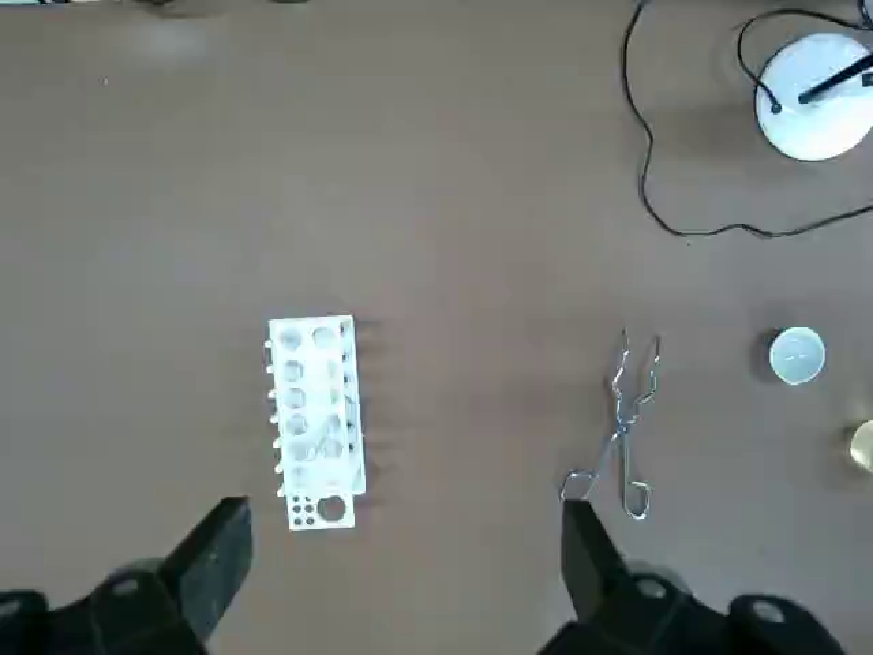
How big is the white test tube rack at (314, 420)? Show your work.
True span ≈ 22.7 cm
Opposite edges: (308, 316), (324, 529)
Span in pixels = √((324 − 308)² + (529 − 316)²) = 214 px
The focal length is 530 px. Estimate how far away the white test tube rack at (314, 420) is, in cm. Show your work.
Depth = focal length × true span ÷ span in pixels = 530 × 22.7 ÷ 214 = 56.2 cm
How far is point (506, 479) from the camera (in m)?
0.655
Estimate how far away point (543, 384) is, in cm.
64.4
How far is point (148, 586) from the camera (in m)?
0.097
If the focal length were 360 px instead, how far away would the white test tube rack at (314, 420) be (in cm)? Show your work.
Depth = focal length × true span ÷ span in pixels = 360 × 22.7 ÷ 214 = 38.2 cm
